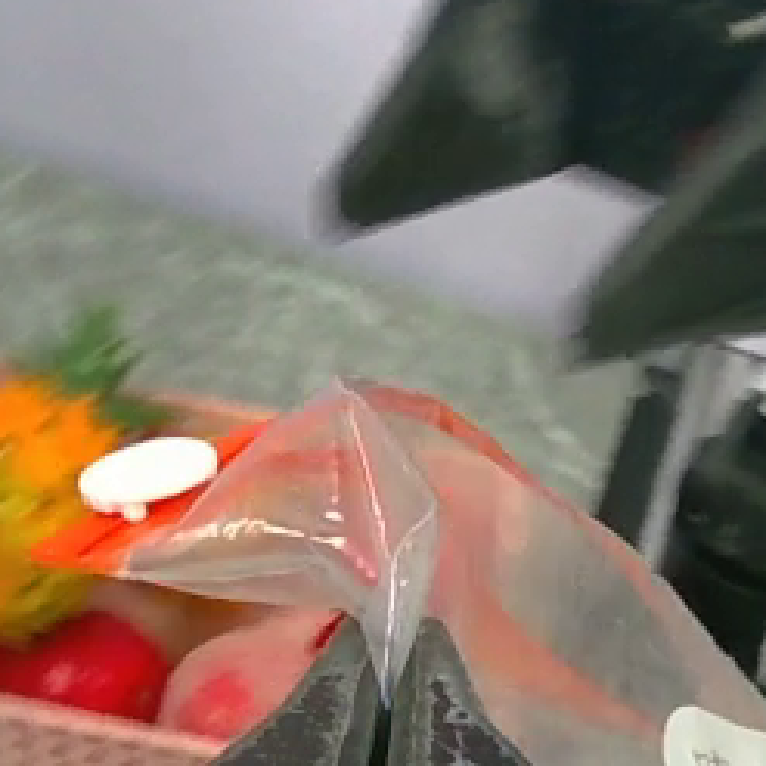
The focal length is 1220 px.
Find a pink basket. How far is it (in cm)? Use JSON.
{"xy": [29, 764], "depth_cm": 49.9}
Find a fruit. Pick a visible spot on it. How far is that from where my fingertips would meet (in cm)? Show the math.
Where the fingertips would meet: at (459, 648), depth ≈ 14.9 cm
Fruit: at (97, 665), depth ≈ 50.9 cm
Ahead = object depth − fingertip depth = 50.9 − 14.9 = 36.0 cm
Right of the fingertips ≈ -14.9 cm
Down from the fingertips ≈ 5.2 cm
Distance = √(ahead² + right² + down²) = √(36.0² + (-14.9)² + 5.2²) = 39.3 cm
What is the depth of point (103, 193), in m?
0.913
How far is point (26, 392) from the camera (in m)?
0.501
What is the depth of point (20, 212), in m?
0.871
